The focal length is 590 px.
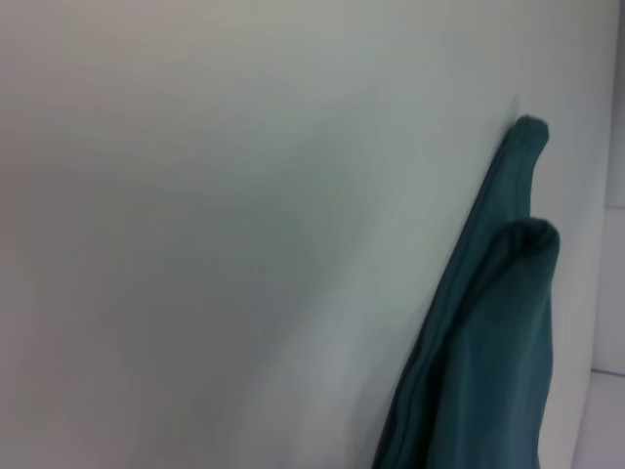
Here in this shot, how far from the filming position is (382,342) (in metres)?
0.186

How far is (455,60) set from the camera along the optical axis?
0.720 ft

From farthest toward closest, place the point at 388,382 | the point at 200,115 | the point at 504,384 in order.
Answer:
the point at 504,384 > the point at 388,382 > the point at 200,115

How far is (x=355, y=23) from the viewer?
0.147 meters

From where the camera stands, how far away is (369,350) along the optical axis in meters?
0.177

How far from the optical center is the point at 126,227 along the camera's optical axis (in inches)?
3.51

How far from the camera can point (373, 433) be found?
18.8 centimetres

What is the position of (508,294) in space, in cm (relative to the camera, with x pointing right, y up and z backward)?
(8.7, -2.4, -25.8)

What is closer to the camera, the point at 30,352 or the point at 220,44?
the point at 30,352

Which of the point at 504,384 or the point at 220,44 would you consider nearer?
the point at 220,44

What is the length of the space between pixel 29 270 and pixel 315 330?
0.267ft

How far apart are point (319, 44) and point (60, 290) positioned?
8.1 cm

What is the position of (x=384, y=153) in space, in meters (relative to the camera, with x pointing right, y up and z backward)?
(0.023, 0.024, -0.171)

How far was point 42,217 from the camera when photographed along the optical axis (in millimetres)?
77

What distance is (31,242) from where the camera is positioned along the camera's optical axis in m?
0.076

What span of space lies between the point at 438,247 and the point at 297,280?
0.350 feet

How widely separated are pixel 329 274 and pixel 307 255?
0.044 ft

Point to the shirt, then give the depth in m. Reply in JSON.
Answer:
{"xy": [488, 362], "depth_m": 0.238}
